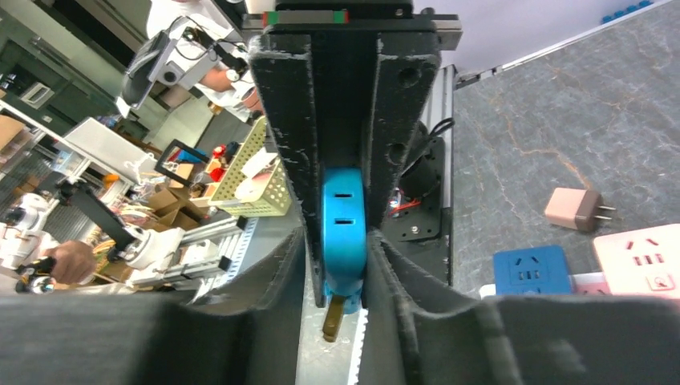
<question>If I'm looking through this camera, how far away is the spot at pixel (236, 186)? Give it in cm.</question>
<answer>87.6</answer>
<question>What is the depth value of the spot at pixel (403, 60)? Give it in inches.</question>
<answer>4.5</answer>
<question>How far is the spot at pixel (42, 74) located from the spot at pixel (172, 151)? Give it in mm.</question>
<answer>3978</answer>
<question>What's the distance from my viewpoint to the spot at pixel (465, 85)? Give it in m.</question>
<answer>0.672</answer>
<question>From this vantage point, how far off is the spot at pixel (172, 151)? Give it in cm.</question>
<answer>157.3</answer>
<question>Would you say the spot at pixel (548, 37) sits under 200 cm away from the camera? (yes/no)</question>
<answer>Yes.</answer>
